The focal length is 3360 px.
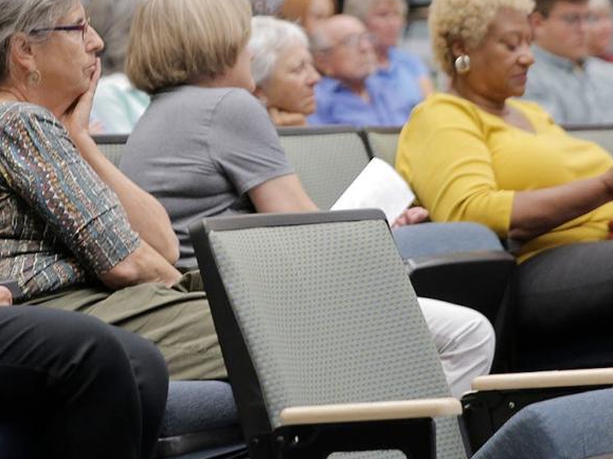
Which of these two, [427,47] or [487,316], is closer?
[487,316]

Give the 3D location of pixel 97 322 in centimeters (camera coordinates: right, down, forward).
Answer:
(-27, 12, 434)

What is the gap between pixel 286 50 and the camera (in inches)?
322

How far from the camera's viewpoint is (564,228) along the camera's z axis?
697 cm

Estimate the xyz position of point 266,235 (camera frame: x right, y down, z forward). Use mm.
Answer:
(-51, 7, 4262)

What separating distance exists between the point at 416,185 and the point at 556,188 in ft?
1.53

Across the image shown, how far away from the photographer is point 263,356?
13.1 ft

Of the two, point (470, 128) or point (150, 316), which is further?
point (470, 128)

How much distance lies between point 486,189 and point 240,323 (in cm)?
277

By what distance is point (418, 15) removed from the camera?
17.0 metres

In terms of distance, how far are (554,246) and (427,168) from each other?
306 millimetres

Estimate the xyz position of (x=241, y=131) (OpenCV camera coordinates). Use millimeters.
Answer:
(-113, -172, 5883)

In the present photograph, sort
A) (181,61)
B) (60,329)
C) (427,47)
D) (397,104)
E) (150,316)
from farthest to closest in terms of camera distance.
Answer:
(427,47) > (397,104) > (181,61) > (150,316) > (60,329)

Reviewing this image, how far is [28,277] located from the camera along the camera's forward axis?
199 inches

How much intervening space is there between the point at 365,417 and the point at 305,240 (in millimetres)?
692

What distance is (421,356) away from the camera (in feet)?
14.8

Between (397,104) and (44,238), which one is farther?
(397,104)

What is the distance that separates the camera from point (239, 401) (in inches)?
157

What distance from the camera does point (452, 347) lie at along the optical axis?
5.81 metres

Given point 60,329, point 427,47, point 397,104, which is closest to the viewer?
point 60,329

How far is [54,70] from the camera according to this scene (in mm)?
5297

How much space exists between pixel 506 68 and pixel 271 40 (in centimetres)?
127

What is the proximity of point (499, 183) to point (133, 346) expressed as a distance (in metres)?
2.50
